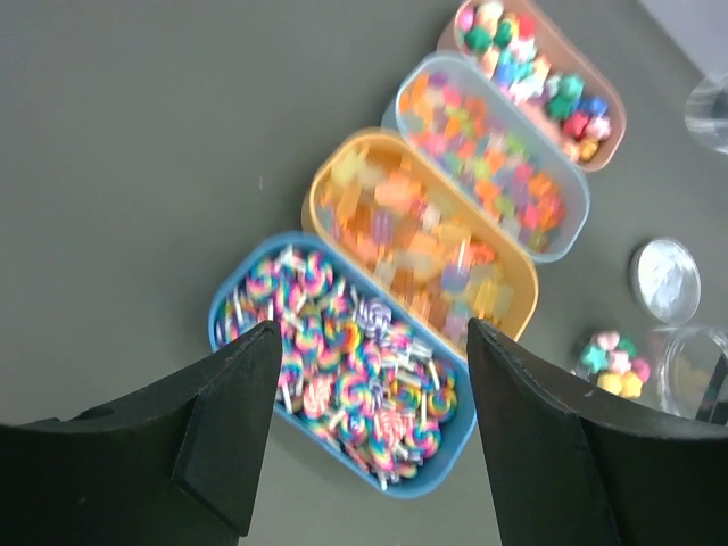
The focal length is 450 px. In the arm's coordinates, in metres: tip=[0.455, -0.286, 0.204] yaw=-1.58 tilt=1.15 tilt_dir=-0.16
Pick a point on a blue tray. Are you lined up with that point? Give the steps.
Blue tray: at (436, 469)
Spot straight below the gripper: (301, 357)
Gap right in the image ≈ 0.096 m
Gap up in the image ≈ -0.072 m
Image right, in the arm's axes = (cos(yaw), sin(yaw)) = (cos(-1.58), sin(-1.58)) = (-0.009, -1.000)
Image up, in the arm's axes = (-sin(yaw), cos(yaw)) = (1.000, -0.009)
Move = gap right × image right + gap up × image up = 0.096 × (-0.009, -1.000) + (-0.072) × (1.000, -0.009) = (-0.073, -0.095) m
Target = tip + move = (0.455, -0.286) + (-0.073, -0.095) = (0.382, -0.381) m
Length of the move = √((-0.073)² + (-0.095)²) = 0.120 m
Lined up (within 0.02 m)? 0.120 ≥ 0.02, so no
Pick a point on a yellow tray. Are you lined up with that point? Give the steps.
Yellow tray: at (388, 148)
Spot straight below the gripper: (301, 357)
Gap right in the image ≈ 0.059 m
Gap up in the image ≈ 0.157 m
Image right, in the arm's axes = (cos(yaw), sin(yaw)) = (cos(-1.58), sin(-1.58)) = (-0.009, -1.000)
Image up, in the arm's axes = (-sin(yaw), cos(yaw)) = (1.000, -0.009)
Move = gap right × image right + gap up × image up = 0.059 × (-0.009, -1.000) + 0.157 × (1.000, -0.009) = (0.156, -0.060) m
Target = tip + move = (0.455, -0.286) + (0.156, -0.060) = (0.611, -0.346) m
Length of the move = √(0.156² + (-0.060)²) = 0.167 m
Lined up (within 0.02 m)? 0.167 ≥ 0.02, so no
